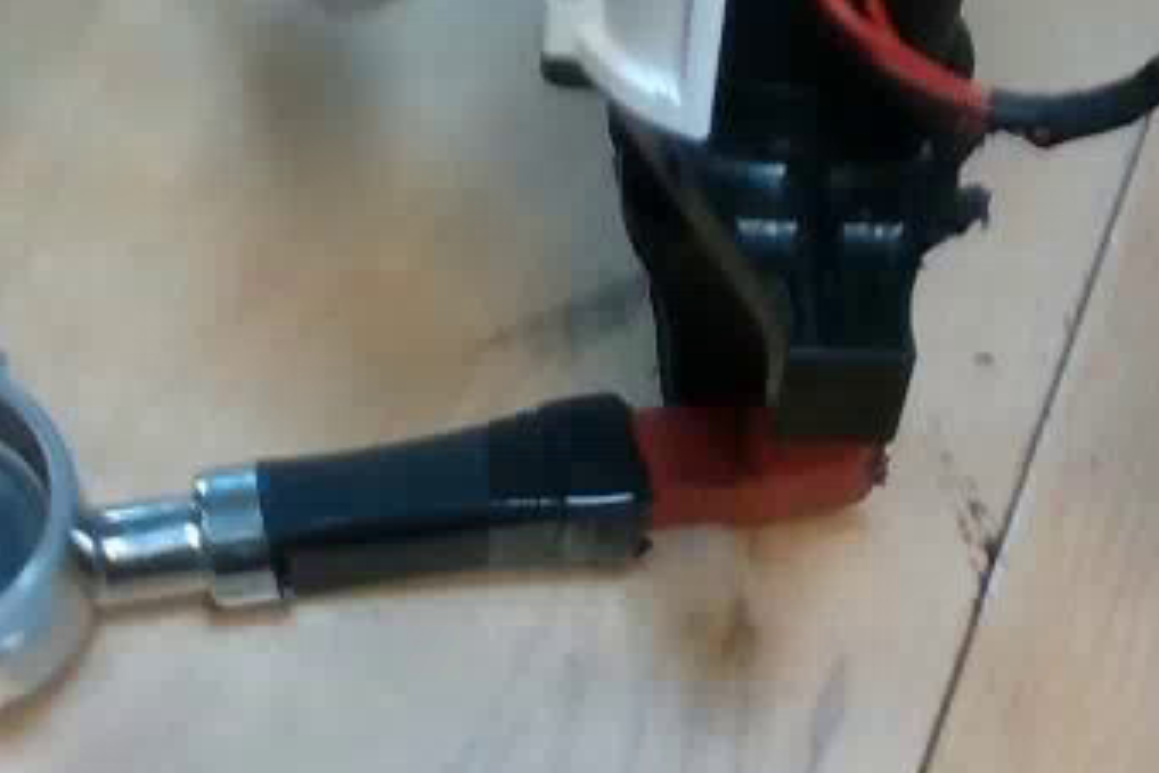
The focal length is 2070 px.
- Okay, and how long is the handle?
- About 7 cm
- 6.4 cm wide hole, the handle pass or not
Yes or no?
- Yes
